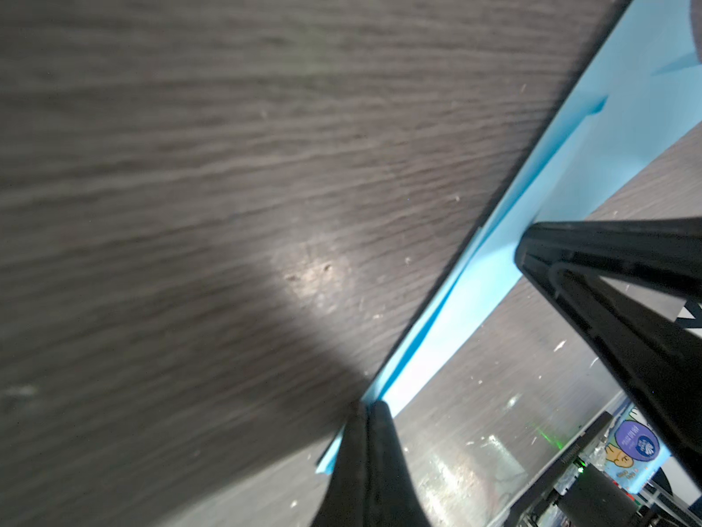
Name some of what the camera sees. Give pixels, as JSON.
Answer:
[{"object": "plane", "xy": [573, 182]}]

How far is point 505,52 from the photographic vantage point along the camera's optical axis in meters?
0.066

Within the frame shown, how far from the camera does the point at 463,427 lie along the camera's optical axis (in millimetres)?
151

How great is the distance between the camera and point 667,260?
0.067m

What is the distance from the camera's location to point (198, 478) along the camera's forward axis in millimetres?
76

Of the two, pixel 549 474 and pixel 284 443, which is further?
pixel 549 474

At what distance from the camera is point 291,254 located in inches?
2.45

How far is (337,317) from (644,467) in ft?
1.996

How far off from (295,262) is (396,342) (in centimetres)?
4.6

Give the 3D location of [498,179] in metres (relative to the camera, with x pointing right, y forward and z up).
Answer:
(0.044, 0.085, 0.023)

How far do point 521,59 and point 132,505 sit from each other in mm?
133

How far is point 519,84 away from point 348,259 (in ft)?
0.200

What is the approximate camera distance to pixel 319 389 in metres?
0.084

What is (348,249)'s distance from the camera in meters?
0.069

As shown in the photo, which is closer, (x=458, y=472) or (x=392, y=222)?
(x=392, y=222)

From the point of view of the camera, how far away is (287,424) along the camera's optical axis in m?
0.084

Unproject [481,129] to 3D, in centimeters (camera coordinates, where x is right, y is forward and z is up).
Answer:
(3.4, 7.3, 3.2)

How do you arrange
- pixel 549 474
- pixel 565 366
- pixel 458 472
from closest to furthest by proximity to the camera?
pixel 458 472 → pixel 565 366 → pixel 549 474
